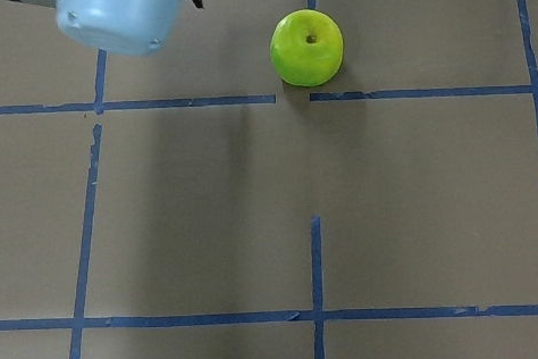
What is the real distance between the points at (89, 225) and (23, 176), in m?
0.098
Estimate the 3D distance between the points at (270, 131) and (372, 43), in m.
0.156
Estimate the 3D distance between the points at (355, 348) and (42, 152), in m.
0.399
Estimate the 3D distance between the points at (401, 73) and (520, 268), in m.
0.248
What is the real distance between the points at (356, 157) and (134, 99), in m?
0.261
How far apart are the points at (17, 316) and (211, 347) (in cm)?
20.1
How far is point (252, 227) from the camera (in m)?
0.828
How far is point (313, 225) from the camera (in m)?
0.826
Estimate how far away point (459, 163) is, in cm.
84.1
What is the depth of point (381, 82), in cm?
89.0
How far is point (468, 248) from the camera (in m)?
0.804
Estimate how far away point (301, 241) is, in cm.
82.1
